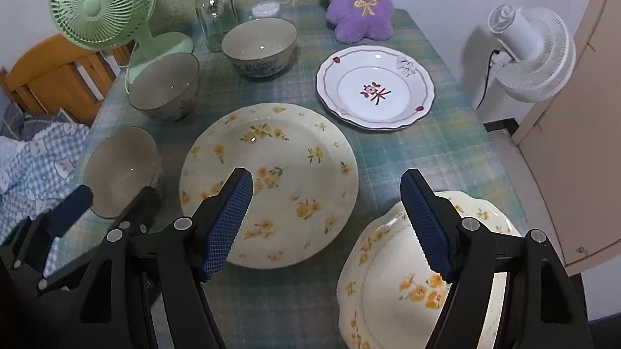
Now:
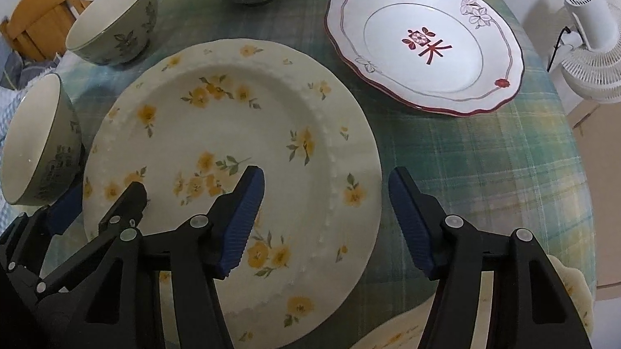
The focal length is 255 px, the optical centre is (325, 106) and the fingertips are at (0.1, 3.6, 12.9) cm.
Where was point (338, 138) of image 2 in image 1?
[334, 148]
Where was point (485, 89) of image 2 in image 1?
[409, 113]
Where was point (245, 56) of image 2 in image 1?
[276, 113]
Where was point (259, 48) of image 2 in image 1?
[283, 108]
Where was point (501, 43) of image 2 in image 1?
[421, 84]
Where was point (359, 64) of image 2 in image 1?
[337, 111]
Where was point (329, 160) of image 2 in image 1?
[331, 160]
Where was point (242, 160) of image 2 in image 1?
[283, 168]
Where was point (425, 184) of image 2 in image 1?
[381, 167]
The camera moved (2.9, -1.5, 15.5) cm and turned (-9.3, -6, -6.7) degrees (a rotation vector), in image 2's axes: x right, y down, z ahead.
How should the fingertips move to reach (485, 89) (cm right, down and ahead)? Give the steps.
Same point in image 1: (409, 113)
Lens distortion: too large to triangulate
Estimated depth ≈ 16.4 cm
Right of the camera ≈ 12.0 cm
Down from the camera ≈ -1.3 cm
From the fingertips = (right, down, depth) - fingertips = (12.0, -1.3, 16.4) - (0.1, 3.6, 12.9) = (11.9, -4.9, 3.5) cm
Would closing now pinch that exact spot? no
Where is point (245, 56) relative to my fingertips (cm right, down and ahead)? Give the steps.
Same point in image 1: (276, 113)
Lens distortion: small
With the camera's turn undone = (276, 113) rotated by (9.3, 6, 6.7) degrees = (305, 67)
Parallax in x = 305 - 245 = 60 px
Pixels from centre = 305 - 325 = -20 px
Depth = (focal length · move right - pixels from centre · move ahead) / parallax = (255 · 2.9 - (-20) · 15.5) / 60 = (739.5 - (-310)) / 60 = 1049.5 / 60 = 17.5 cm
Right of the camera ≈ -5.8 cm
Down from the camera ≈ -3.6 cm
From the fingertips = (right, down, depth) - fingertips = (-5.8, -3.6, 17.5) - (0.1, 3.6, 12.9) = (-5.9, -7.2, 4.6) cm
Would closing now pinch that exact spot? no
